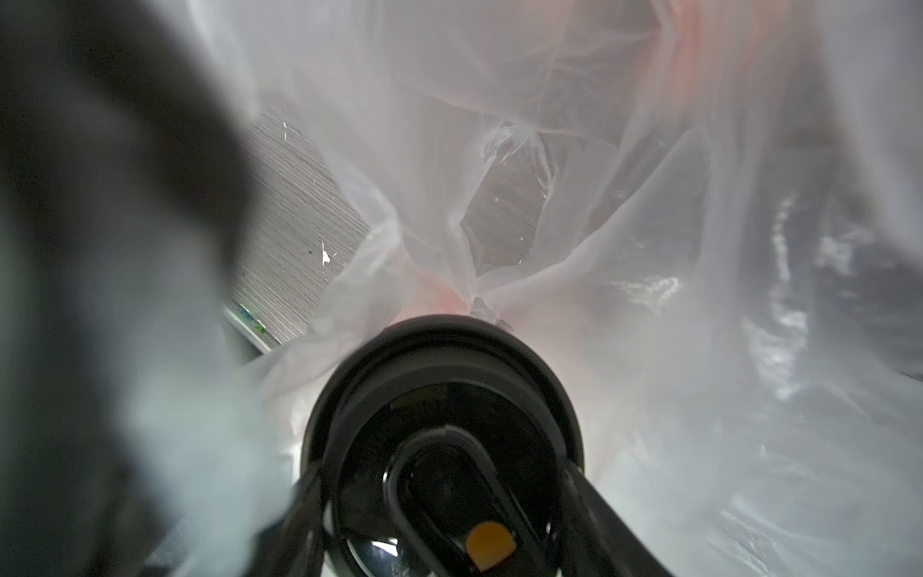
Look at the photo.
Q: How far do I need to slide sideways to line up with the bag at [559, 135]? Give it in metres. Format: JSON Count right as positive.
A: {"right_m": 0.08}
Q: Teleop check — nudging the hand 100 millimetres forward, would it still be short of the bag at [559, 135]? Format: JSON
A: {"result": true}
